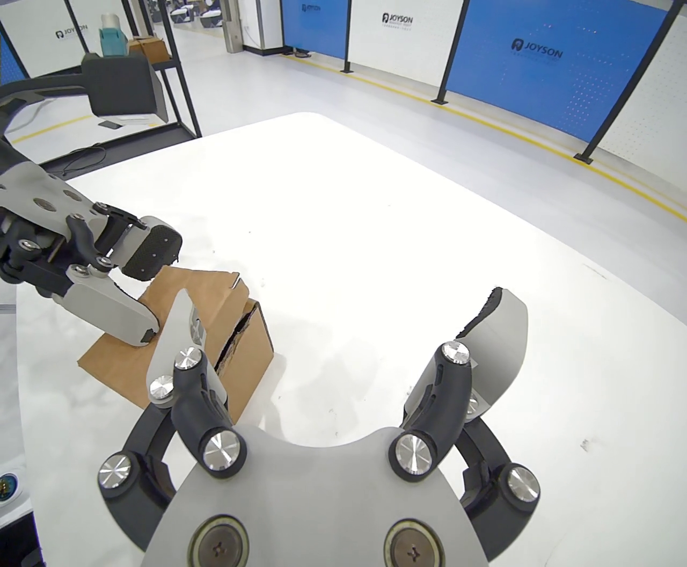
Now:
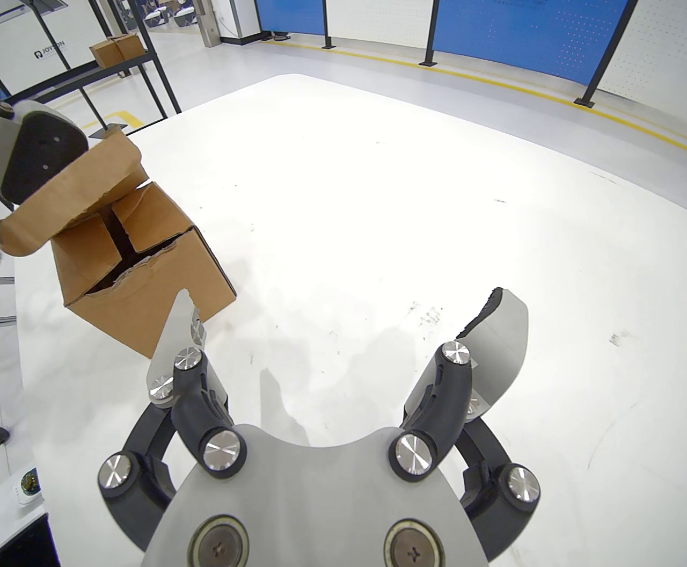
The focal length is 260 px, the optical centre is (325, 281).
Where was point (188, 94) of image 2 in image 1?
[203, 96]
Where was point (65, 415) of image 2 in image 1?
[62, 466]
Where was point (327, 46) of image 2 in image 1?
[346, 70]
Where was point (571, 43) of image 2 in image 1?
[577, 102]
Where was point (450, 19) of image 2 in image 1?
[466, 63]
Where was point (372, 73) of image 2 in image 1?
[386, 103]
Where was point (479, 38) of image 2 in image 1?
[491, 85]
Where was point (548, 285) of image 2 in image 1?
[532, 384]
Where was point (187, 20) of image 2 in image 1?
[212, 23]
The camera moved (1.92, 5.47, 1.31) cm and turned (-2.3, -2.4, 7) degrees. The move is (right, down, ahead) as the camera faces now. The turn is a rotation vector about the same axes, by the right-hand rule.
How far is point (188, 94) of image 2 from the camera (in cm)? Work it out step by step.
Match in image 1: (203, 96)
Lens distortion: too large to triangulate
Estimated depth: about 242.4 cm
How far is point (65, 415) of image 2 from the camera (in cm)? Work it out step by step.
Match in image 1: (62, 466)
Lens distortion: too large to triangulate
Estimated depth: about 18.4 cm
